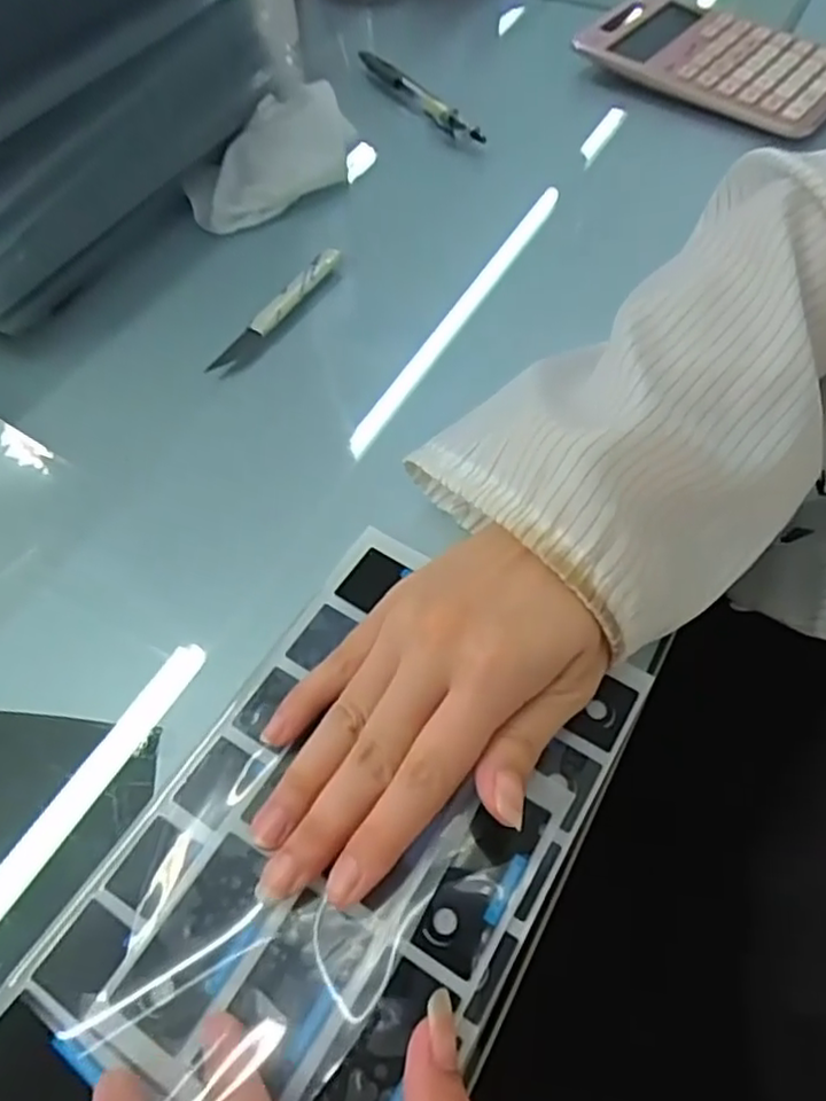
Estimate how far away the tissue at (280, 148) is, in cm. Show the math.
Edges: (187, 198), (346, 118)
Real span across the view ≈ 11.1 cm
Span in pixels = √((346 − 187)² + (198 − 118)²) = 178 px
Focal length ≈ 740 px
Distance from the camera = focal length × real span ÷ span in pixels = 740 × 11.1 ÷ 178 = 46.1 cm
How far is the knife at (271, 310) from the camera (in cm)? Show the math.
Edges: (210, 371), (337, 249)
Real span across the view ≈ 9.6 cm
Span in pixels = √((337 − 210)² + (371 − 249)²) = 176 px
Distance from the camera = focal length × real span ÷ span in pixels = 740 × 9.6 ÷ 176 = 40.4 cm
